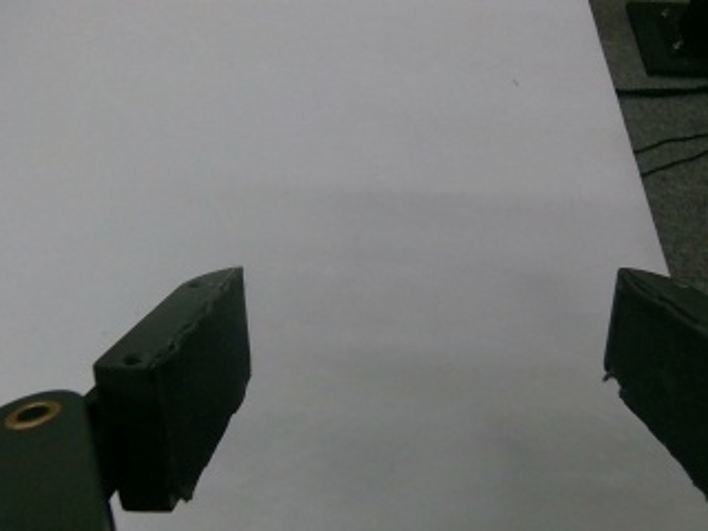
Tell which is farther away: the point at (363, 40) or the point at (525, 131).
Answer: point at (363, 40)
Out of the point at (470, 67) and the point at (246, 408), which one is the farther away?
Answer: point at (470, 67)
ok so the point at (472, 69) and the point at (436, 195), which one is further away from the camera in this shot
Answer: point at (472, 69)
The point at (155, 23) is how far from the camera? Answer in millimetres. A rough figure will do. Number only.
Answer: 226
